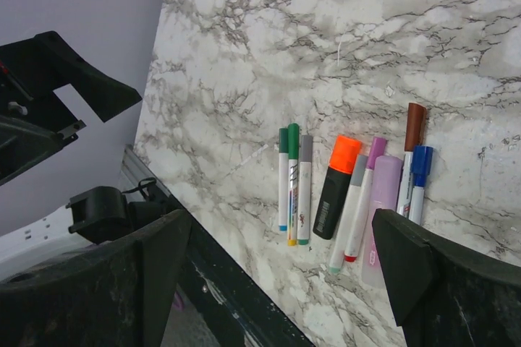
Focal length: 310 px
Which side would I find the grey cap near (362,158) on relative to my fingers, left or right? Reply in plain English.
To reach the grey cap near (362,158), the hand has to go right.
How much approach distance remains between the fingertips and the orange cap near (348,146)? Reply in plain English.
Depth-wise, along the approach, the orange cap near (348,146) lies in front of the fingers by 13.5 centimetres.
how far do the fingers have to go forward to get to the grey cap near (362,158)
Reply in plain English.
Along the tool axis, the grey cap near (362,158) sits beyond the tool tip by 12.2 centimetres.
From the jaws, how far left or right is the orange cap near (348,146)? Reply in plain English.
Measured left/right from the fingertips, the orange cap near (348,146) sits 5.9 centimetres to the right.
